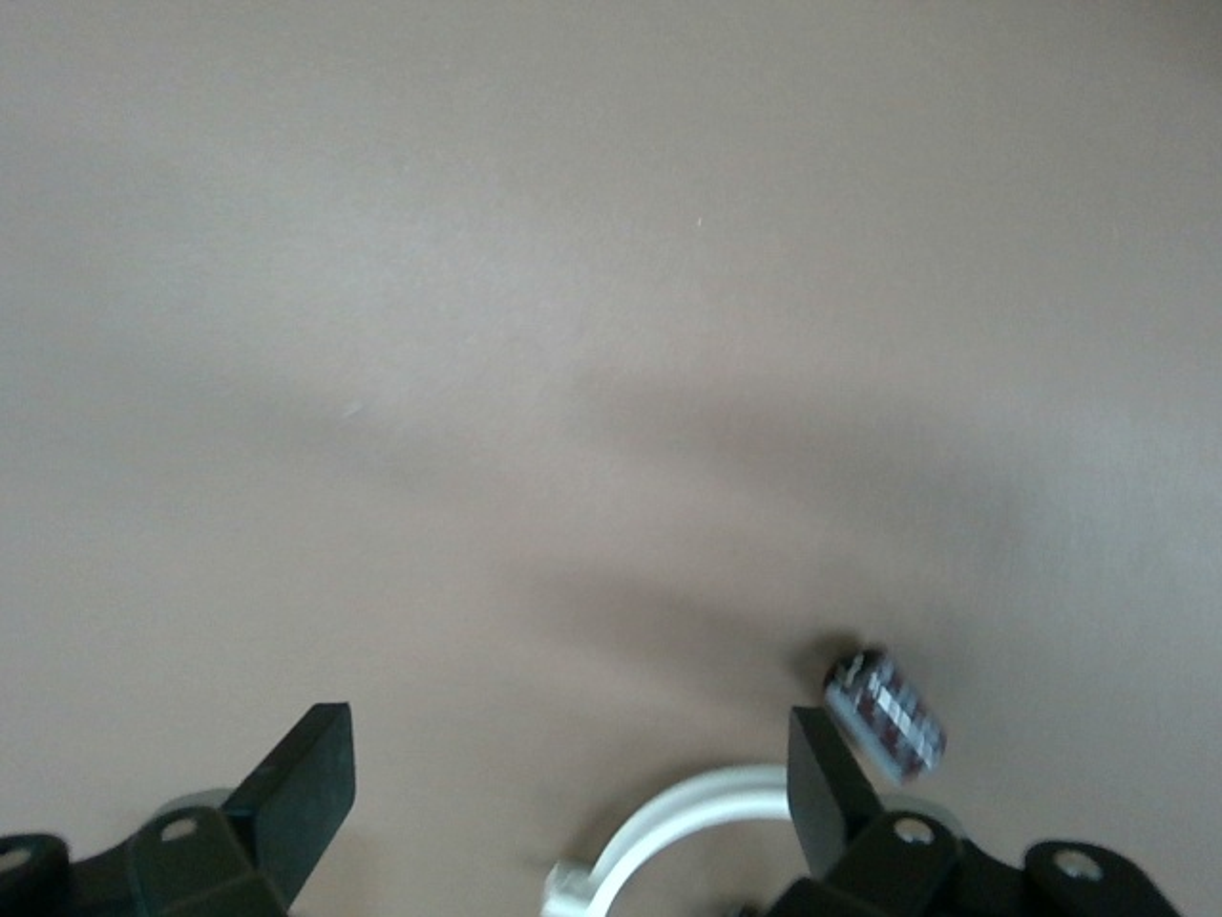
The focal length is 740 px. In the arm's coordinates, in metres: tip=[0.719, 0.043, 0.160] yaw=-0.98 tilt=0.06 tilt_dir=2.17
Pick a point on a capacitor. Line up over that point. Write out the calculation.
Capacitor: at (871, 698)
Going straight down, the gripper lands at: (617, 576)
Gap right in the picture ≈ 0.104 m
Gap up in the picture ≈ -0.046 m
Picture right, in the arm's axes = (cos(yaw), sin(yaw)) = (cos(-0.98), sin(-0.98)) = (0.557, -0.830)
Picture up, in the arm's axes = (-sin(yaw), cos(yaw)) = (0.830, 0.557)
Move = gap right · picture right + gap up · picture up = 0.104 · (0.557, -0.830) + (-0.046) · (0.830, 0.557) = (0.020, -0.112) m
New position = tip + move = (0.719, 0.043) + (0.020, -0.112) = (0.739, -0.069) m
Length of the move = √(0.020² + (-0.112)²) = 0.114 m
Lined up before moving (within 0.02 m)? 0.114 ≥ 0.02, so no
